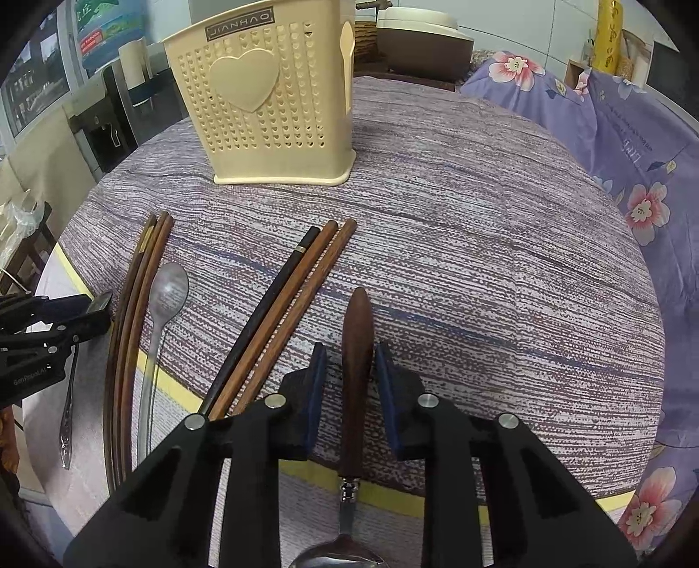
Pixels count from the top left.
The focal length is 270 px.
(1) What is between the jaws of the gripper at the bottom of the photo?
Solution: A utensil's dark brown handle
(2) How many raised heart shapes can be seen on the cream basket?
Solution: One heart
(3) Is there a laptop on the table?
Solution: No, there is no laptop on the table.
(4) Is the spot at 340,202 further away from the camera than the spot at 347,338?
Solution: Yep
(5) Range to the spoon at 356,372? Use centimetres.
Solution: Approximately 11.6 cm
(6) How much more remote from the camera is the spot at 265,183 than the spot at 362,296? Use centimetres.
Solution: Approximately 7.8 cm
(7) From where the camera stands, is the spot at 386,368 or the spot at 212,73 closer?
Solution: The spot at 386,368
